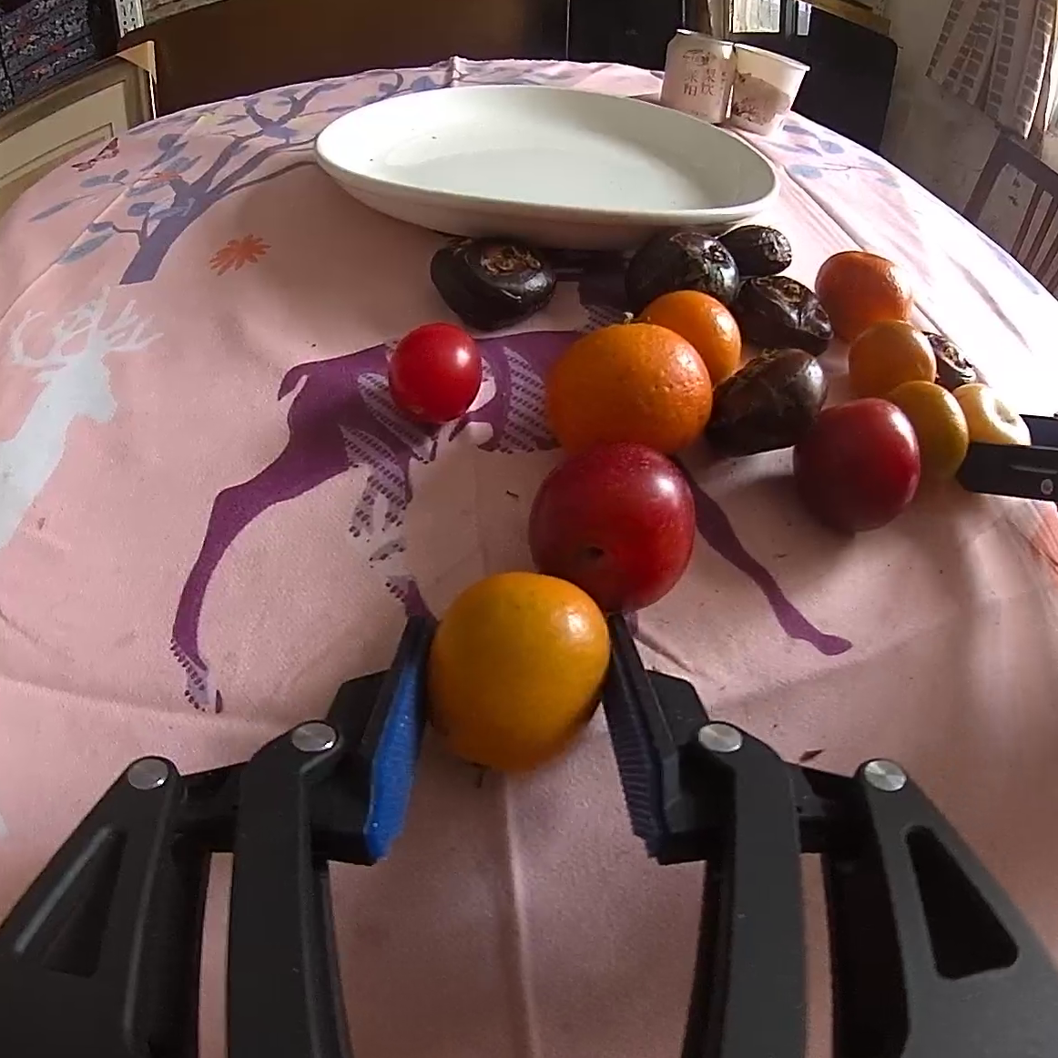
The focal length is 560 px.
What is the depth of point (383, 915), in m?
0.090
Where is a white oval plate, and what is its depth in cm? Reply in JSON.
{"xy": [541, 161], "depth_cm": 29.9}
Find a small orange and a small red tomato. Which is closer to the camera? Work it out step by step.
Small orange: pixel (518, 671), depth ~ 9.5 cm
Small red tomato: pixel (433, 372), depth ~ 15.6 cm
Depths: 9.5 < 15.6
Closer to the camera: small orange
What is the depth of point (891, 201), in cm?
33.3
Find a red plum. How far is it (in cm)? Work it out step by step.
Pixel: (611, 527)
Opposite edges: (545, 479), (687, 566)
Size in the image = sqrt((687 - 545)**2 + (566 - 479)**2) = 167 px
Physical size ~ 3.7 cm
Depth = focal length * physical size / size in the image = 560 * 3.7 / 167 = 12.4 cm
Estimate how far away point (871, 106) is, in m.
1.016
